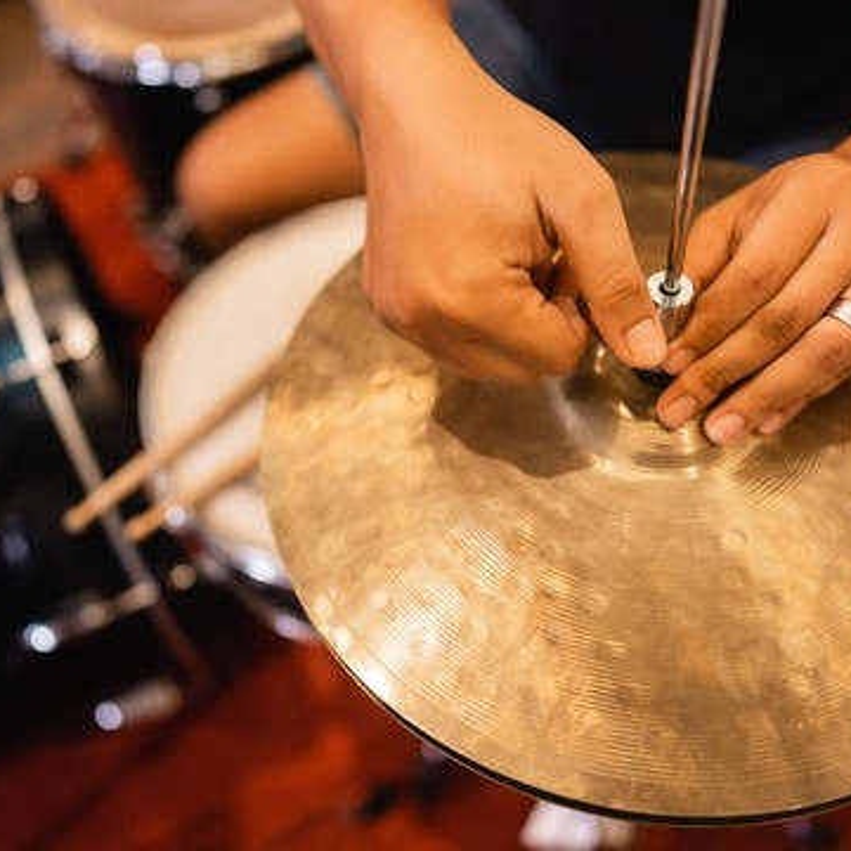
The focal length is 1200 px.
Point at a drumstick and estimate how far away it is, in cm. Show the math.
Position in the image: (159, 455)
Edge pixels: (65, 528), (270, 369)
Size in pixels = sqrt((270 - 65)**2 + (528 - 369)**2) = 259 px
Actual size ~ 17.0 cm
Depth = focal length * actual size / size in pixels = 1200 * 17.0 / 259 = 78.8 cm
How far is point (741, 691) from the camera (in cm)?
46.0
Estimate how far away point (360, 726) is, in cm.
97.3
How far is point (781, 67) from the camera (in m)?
0.741
